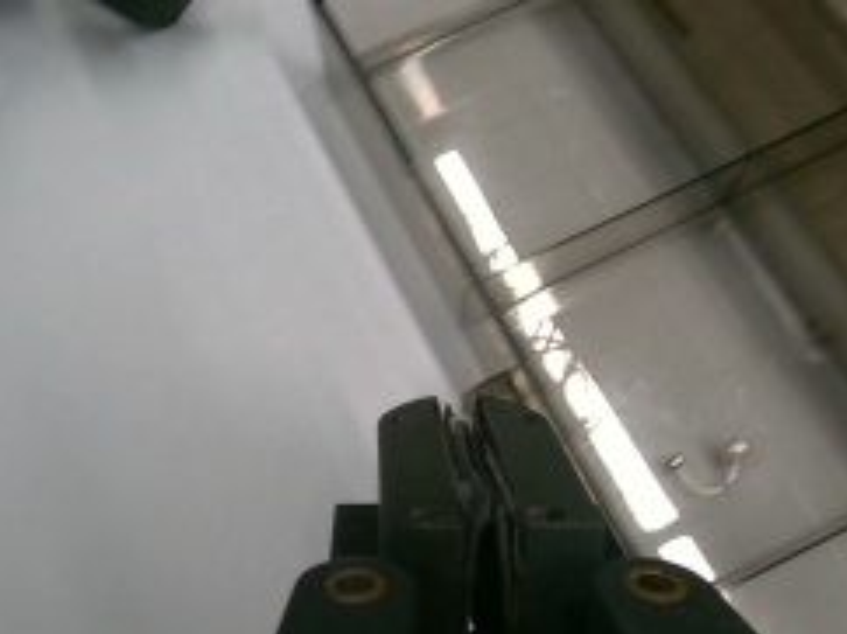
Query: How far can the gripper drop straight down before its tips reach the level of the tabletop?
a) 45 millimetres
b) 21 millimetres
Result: a
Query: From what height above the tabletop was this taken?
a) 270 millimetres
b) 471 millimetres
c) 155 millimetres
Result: c
